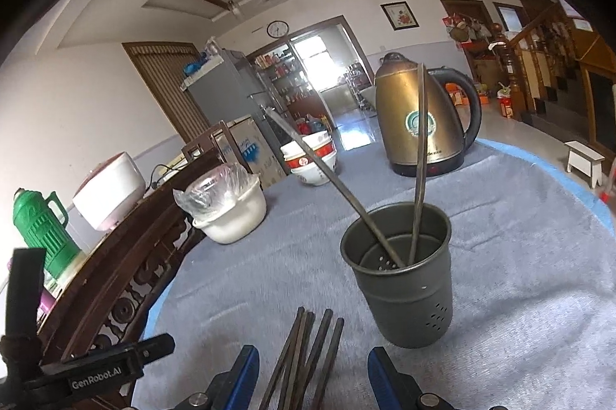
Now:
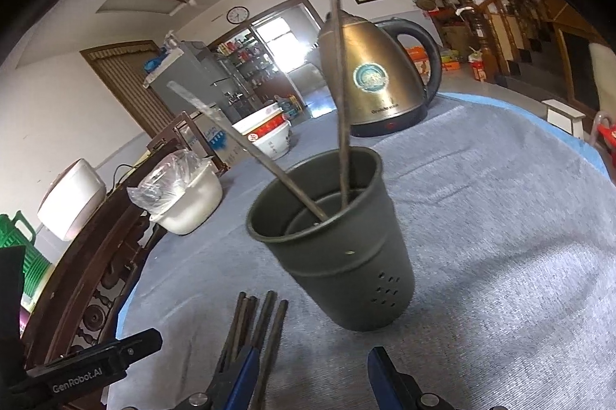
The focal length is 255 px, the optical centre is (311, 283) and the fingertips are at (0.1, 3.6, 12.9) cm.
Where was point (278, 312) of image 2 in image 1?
[336, 328]
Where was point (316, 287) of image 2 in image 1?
[384, 310]
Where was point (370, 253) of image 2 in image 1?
[435, 288]
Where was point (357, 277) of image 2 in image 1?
[421, 306]
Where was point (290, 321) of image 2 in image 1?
[346, 336]
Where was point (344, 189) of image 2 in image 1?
[415, 235]
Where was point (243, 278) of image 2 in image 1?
[296, 294]
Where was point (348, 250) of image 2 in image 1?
[423, 285]
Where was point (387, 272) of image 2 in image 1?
[441, 303]
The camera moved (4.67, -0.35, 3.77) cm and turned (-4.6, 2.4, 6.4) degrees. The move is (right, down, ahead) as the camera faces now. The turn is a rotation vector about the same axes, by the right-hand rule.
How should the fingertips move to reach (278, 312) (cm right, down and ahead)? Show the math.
In image 1: (336, 328)
Lens distortion: small
With the camera's turn undone = (336, 328) rotated by (4.6, -2.4, -6.4) degrees = (329, 305)
Shift in x = 329 - 278 = 51 px
Pixels from centre = 329 - 311 = 18 px
Depth = (focal length * move right - pixels from centre * move ahead) / shift = (255 * 4.67 - 18 * 3.77) / 51 = (1190.85 - 67.86) / 51 = 1122.99 / 51 = 22.0 cm
Right of the camera = (x - centre x) * depth / focal length = (278 - 311) * 22.0 / 255 = -2.8 cm
Down from the camera = (y - centre y) * depth / focal length = (312 - 283) * 22.0 / 255 = 2.5 cm
From the fingertips = (right, down, depth) - fingertips = (-2.8, 2.5, 22.0) - (0.1, 3.6, 12.9) = (-2.9, -1.1, 9.1) cm
Between the fingers? no
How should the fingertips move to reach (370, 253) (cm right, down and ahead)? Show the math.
In image 1: (435, 288)
Lens distortion: too large to triangulate
Depth by eye: about 12.2 cm
Right of the camera = (x - centre x) * depth / focal length = (370 - 311) * 12.2 / 255 = 2.8 cm
Down from the camera = (y - centre y) * depth / focal length = (253 - 283) * 12.2 / 255 = -1.4 cm
From the fingertips = (right, down, depth) - fingertips = (2.8, -1.4, 12.2) - (0.1, 3.6, 12.9) = (2.7, -5.0, -0.7) cm
Between the fingers? no
